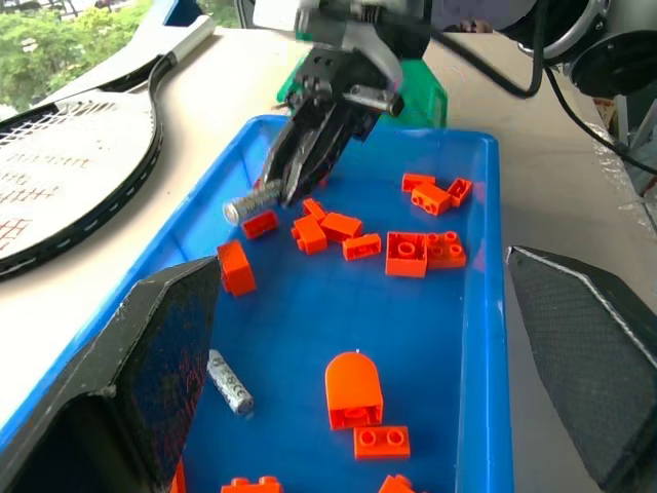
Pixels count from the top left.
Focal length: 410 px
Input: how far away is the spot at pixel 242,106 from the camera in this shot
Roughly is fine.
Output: 21 inches
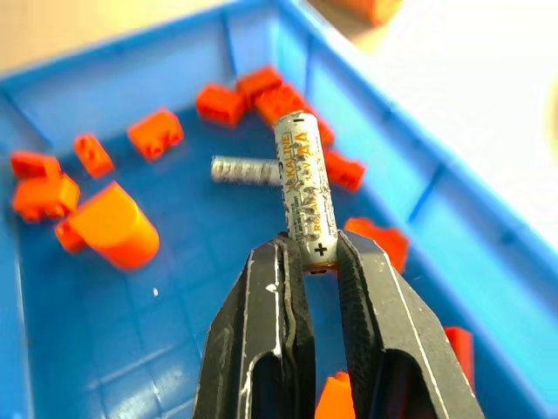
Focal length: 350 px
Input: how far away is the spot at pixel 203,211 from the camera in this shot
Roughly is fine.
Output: 8 inches
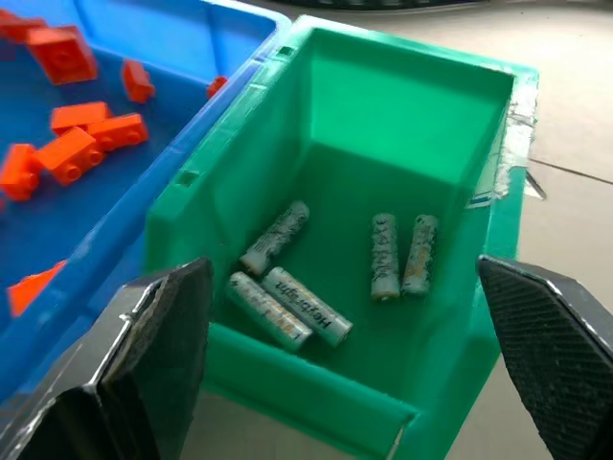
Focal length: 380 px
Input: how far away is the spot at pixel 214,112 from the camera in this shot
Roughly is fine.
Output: 7 inches
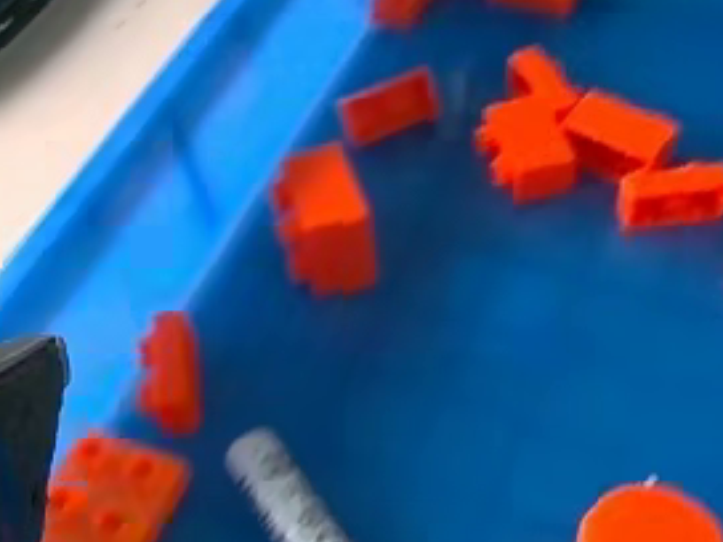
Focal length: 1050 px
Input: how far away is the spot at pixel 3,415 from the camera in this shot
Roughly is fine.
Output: 3 inches
